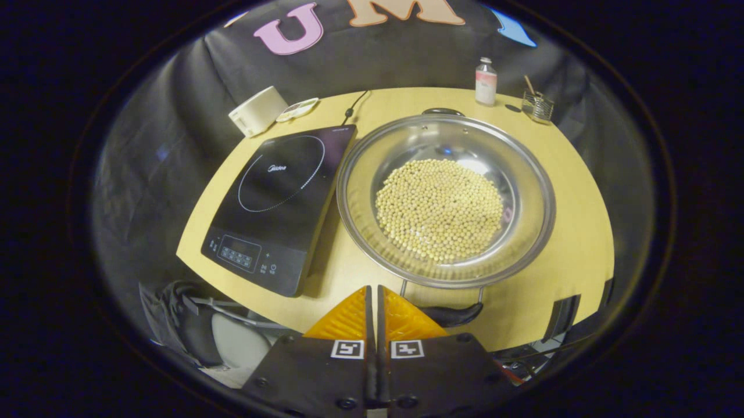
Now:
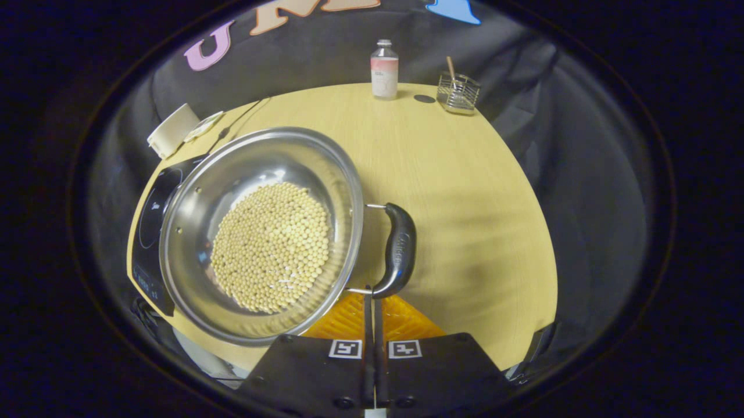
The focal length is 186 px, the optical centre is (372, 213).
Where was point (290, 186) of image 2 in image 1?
[459, 166]
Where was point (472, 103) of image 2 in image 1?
[548, 115]
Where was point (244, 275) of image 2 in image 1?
[431, 230]
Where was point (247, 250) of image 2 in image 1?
[431, 209]
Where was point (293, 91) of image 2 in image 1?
[394, 88]
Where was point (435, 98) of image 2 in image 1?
[520, 109]
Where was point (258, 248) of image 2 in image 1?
[444, 206]
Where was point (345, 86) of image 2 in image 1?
[444, 89]
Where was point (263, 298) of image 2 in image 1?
[457, 248]
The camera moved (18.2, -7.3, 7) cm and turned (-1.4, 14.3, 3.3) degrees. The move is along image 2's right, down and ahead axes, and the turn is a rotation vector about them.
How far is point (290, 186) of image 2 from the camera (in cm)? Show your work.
Match in image 1: (459, 166)
Lens distortion: too large to triangulate
Estimated depth ~ 24.3 cm
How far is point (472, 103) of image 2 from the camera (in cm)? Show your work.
Match in image 1: (548, 115)
Lens distortion: too large to triangulate
Estimated depth ~ 31.5 cm
